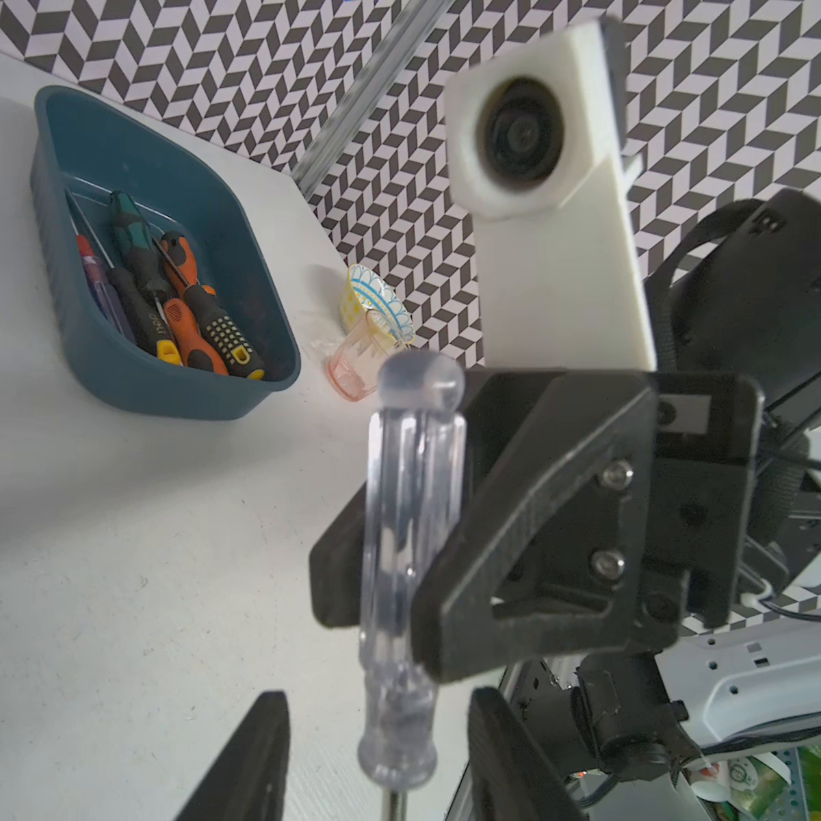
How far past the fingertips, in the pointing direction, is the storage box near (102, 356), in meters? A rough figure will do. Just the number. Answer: 0.21
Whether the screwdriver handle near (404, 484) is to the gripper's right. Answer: Yes.
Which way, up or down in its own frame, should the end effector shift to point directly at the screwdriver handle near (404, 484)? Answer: up
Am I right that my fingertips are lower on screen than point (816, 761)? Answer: No.
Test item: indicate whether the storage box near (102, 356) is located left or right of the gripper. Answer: left
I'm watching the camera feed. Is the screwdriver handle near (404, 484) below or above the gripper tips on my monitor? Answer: Above.
